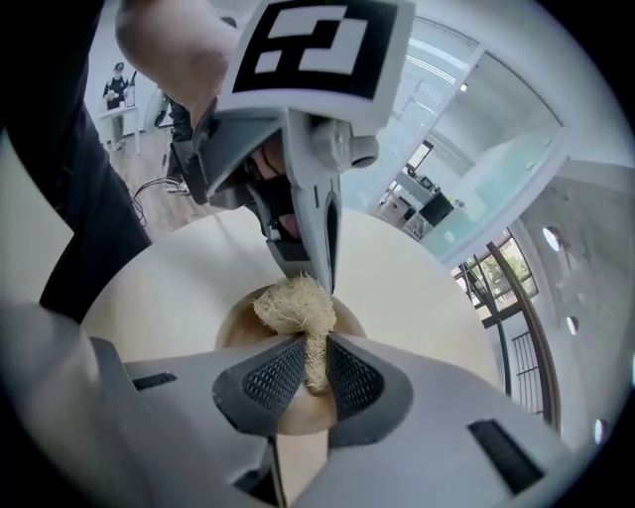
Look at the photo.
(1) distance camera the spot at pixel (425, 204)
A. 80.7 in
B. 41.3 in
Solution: A
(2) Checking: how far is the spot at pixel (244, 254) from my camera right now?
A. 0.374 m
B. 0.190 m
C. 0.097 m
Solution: B
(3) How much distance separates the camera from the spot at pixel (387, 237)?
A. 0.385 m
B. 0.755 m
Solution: A
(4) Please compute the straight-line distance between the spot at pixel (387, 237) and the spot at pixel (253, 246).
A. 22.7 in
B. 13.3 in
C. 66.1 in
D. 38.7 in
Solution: B
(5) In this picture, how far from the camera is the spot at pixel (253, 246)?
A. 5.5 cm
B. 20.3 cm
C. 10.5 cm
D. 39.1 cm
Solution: B
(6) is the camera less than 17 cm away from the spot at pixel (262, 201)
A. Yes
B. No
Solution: A
